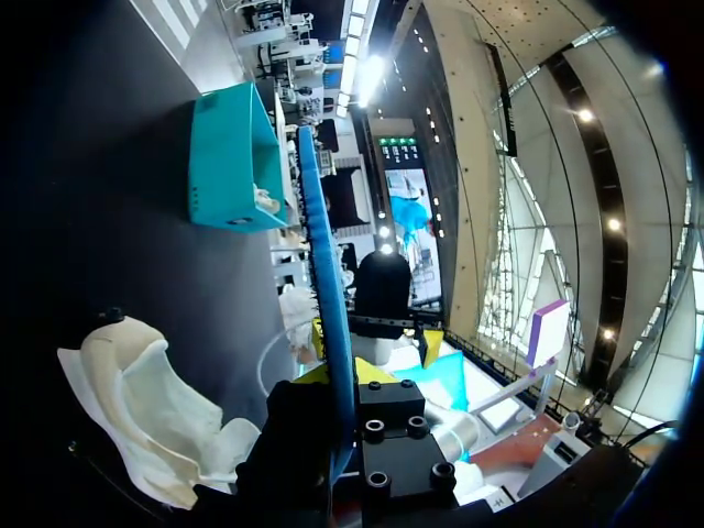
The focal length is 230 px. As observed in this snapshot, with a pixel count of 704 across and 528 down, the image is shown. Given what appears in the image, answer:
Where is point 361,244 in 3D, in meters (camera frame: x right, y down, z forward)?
(0.344, -0.726, 6.784)

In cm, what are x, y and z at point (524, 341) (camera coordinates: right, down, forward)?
(395.9, 163.3, 400.4)

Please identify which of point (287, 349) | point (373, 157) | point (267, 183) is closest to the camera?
point (267, 183)

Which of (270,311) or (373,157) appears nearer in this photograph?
(270,311)

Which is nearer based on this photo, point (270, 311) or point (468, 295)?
point (270, 311)

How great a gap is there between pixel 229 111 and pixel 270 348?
2.354 ft

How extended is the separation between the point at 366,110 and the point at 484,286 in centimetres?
633.4

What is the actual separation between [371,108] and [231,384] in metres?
7.90

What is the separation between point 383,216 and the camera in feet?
21.89

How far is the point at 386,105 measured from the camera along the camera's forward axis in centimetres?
608.0

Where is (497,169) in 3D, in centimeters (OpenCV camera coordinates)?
(355.9, -239.4, 439.4)

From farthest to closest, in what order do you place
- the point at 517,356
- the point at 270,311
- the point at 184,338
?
the point at 517,356, the point at 270,311, the point at 184,338

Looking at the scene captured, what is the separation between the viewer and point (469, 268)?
563.0cm

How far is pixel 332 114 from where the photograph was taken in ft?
20.25

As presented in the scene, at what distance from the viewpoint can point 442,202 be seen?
6.32 m

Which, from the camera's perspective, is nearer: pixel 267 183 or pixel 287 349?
pixel 267 183

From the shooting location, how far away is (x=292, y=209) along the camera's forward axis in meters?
2.48

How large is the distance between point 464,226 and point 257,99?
596.1 centimetres

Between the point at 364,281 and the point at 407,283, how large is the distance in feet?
0.18

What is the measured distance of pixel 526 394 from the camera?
8.258 ft

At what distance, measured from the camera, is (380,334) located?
27.3 cm

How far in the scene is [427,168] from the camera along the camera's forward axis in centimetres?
645.2

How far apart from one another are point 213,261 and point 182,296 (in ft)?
0.51
